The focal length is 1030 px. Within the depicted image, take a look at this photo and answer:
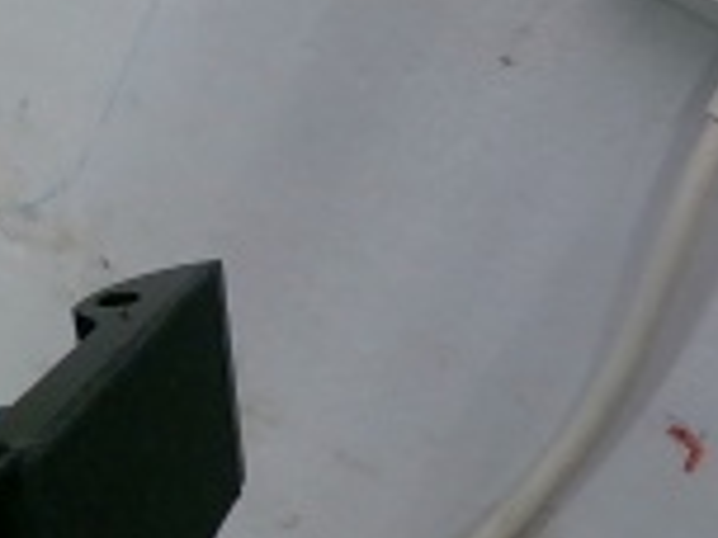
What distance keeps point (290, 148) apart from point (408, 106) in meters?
0.029

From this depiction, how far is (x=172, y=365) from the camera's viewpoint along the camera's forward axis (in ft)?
0.318

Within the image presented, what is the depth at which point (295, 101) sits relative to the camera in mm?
234

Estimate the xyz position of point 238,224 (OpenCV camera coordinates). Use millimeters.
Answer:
(-26, -10, 241)

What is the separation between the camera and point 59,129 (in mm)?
250

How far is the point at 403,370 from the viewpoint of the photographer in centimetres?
23.4

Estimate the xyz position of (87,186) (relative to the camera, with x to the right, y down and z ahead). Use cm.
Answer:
(-6.1, -1.9, 25.0)

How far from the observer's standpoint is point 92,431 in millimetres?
81

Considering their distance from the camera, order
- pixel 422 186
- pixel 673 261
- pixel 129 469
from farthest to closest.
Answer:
pixel 422 186, pixel 673 261, pixel 129 469

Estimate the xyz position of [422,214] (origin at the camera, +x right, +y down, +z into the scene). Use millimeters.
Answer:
(15, -12, 228)

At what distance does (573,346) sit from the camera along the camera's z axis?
0.730 ft

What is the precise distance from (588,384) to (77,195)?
0.125 meters

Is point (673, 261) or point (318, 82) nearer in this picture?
point (673, 261)

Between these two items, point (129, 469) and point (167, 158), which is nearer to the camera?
point (129, 469)

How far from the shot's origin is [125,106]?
0.803ft

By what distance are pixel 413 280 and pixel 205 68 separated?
6.6 centimetres

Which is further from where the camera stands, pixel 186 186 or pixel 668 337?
pixel 186 186

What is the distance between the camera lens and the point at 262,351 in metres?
0.243

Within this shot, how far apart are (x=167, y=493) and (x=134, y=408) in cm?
1.0

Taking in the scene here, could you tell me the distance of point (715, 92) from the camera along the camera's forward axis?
0.207 meters

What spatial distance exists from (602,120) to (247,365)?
0.099 m

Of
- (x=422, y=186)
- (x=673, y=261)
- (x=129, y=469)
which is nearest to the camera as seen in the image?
(x=129, y=469)

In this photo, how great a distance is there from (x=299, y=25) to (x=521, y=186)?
0.196ft
